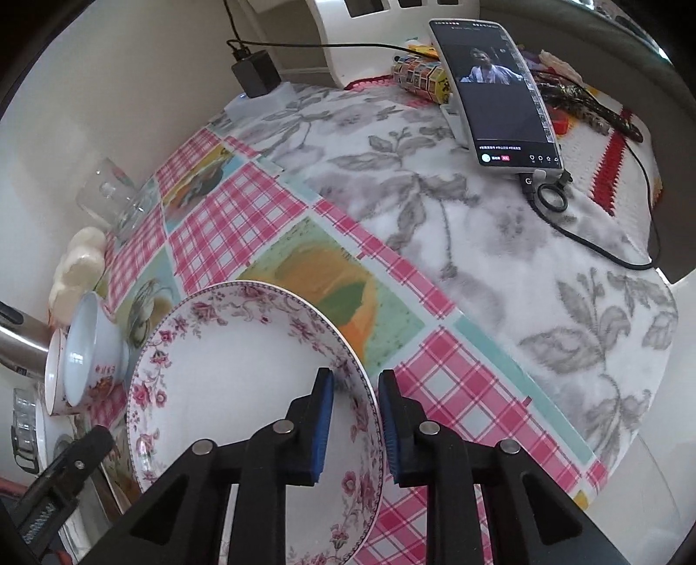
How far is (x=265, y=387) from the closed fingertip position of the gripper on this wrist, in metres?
0.051

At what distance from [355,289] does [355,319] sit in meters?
0.018

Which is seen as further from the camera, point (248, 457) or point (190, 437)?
point (190, 437)

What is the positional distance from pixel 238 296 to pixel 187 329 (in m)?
0.049

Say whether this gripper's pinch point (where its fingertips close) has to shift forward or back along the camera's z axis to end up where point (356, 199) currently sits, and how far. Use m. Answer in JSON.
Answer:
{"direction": "forward", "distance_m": 0.048}

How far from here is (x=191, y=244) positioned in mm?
212

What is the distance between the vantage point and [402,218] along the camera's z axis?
0.162 metres

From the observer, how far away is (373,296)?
14.7 centimetres

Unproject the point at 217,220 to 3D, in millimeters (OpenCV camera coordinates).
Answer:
(-124, -79, 213)

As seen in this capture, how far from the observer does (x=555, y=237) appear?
0.131 metres

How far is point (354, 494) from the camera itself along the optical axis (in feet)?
0.332

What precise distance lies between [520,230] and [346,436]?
155mm

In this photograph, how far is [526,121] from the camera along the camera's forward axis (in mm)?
127

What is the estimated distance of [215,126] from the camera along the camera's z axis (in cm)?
32.8

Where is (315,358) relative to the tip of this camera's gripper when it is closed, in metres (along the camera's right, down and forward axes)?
(-0.020, -0.010, 0.004)

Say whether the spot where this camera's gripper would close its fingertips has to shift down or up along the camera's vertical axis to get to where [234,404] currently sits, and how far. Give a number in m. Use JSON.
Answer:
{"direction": "down", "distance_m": 0.022}

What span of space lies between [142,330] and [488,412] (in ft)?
0.916

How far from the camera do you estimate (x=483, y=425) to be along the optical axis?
0.106m

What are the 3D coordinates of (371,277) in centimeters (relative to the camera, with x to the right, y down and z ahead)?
(1.1, -1.7, 15.2)

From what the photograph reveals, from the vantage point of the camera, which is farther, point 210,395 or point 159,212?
point 159,212

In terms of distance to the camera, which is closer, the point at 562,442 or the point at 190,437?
the point at 562,442

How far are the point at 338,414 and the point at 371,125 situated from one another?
24.4 cm

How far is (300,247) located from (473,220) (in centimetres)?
11.4

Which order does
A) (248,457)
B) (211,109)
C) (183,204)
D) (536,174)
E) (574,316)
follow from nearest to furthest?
(248,457), (574,316), (536,174), (183,204), (211,109)

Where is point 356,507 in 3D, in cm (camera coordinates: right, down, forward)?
(0.2, 9.1, 9.6)

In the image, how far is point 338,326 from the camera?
0.147 m

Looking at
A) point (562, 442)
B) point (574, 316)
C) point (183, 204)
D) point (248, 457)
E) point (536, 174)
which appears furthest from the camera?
point (183, 204)
